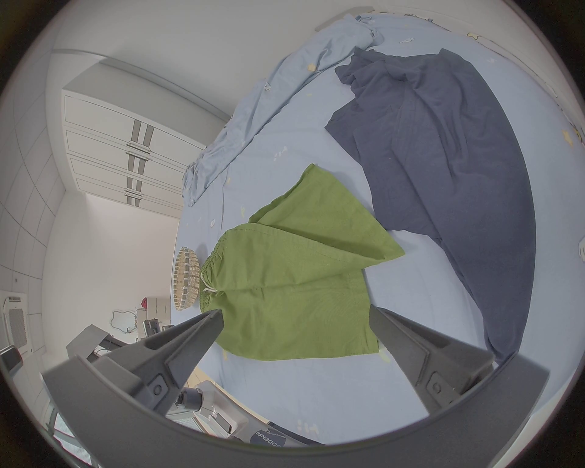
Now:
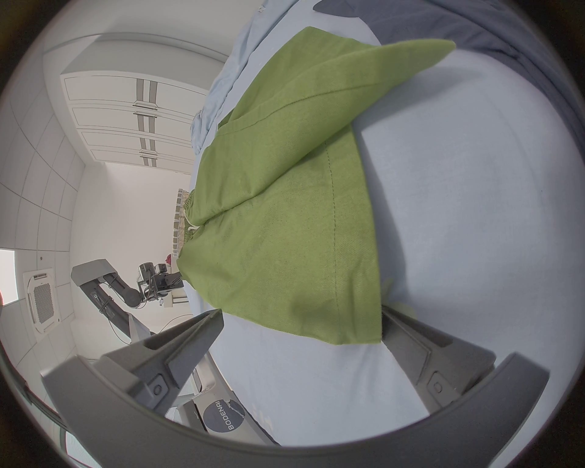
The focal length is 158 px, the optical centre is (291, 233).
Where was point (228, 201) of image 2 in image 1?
[273, 283]
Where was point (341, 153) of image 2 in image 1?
[355, 277]
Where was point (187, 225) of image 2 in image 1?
[203, 286]
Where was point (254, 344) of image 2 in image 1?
[303, 372]
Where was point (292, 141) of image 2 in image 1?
[332, 267]
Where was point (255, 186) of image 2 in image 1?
[300, 280]
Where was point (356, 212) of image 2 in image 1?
[363, 302]
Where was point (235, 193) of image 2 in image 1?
[280, 279]
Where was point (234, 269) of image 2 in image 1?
[285, 328]
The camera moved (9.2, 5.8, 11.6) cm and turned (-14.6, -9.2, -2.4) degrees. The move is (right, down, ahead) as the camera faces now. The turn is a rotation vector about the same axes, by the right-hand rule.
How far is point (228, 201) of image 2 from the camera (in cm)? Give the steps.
In image 1: (273, 283)
Lens distortion: small
Without the rotation = (273, 283) rotated by (14.6, 9.2, 2.4) degrees = (298, 241)
Parallax in x = 298 - 228 = 70 px
Pixels from centre = 298 - 291 = 7 px
Depth = (focal length * move right - pixels from centre * move ahead) / parallax = (158 * 9.2 - 7 * 11.6) / 70 = (1453.6 - 81.2) / 70 = 1372.4 / 70 = 19.6 cm
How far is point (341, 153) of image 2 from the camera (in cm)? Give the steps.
In image 1: (355, 277)
Lens distortion: too large to triangulate
Depth by eye: about 8.1 cm
